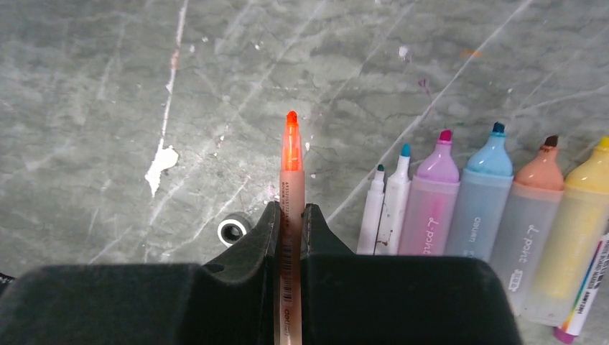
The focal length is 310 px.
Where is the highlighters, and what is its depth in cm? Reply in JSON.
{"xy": [488, 208], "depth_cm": 15.6}
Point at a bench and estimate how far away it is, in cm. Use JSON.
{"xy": [108, 86], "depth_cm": 18.0}
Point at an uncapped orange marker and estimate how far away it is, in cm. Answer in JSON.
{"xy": [290, 154], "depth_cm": 13.3}
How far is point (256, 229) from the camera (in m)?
0.104
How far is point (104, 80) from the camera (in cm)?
17.9
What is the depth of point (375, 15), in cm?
15.3
